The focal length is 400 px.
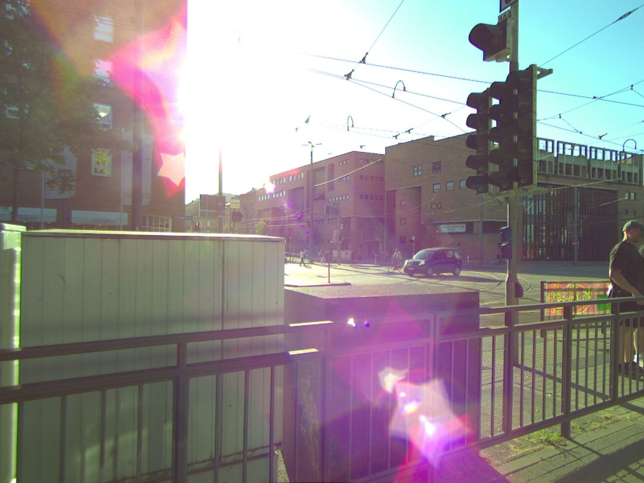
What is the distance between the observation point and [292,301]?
1157 centimetres

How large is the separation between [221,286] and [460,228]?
2234 inches

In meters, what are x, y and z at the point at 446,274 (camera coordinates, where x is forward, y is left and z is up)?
(24.25, -7.57, -1.92)

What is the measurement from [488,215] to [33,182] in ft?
192

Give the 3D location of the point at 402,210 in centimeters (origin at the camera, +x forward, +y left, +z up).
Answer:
(7429, -1498, 553)

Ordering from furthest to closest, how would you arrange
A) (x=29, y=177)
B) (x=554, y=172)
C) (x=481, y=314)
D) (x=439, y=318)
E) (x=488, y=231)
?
(x=554, y=172) → (x=488, y=231) → (x=29, y=177) → (x=481, y=314) → (x=439, y=318)

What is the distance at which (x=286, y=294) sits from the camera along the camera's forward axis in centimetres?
1353

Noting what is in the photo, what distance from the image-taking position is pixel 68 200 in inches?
950

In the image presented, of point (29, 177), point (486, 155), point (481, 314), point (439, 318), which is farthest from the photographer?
point (29, 177)

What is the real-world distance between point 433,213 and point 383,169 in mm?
14414

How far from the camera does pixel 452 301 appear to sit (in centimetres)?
1184

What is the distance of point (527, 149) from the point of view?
455cm

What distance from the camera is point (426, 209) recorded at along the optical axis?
7027 cm

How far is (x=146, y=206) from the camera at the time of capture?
26.4m

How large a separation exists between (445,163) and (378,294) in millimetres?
58956

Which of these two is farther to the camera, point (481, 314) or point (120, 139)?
point (120, 139)

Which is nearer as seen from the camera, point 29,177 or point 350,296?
point 350,296

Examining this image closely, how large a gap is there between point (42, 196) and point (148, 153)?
26.1ft

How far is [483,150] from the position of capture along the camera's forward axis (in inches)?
206

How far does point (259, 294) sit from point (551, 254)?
66632 mm

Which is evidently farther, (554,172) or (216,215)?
(554,172)

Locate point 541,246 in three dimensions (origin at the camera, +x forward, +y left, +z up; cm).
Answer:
(6548, -3606, -90)

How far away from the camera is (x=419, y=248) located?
71158 millimetres
